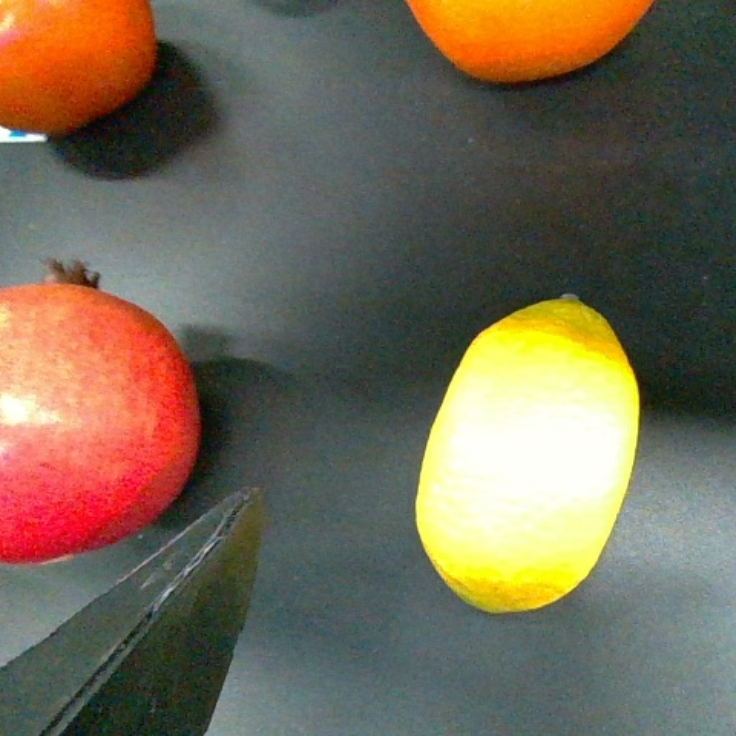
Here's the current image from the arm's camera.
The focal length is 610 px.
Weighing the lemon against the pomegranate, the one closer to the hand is the lemon.
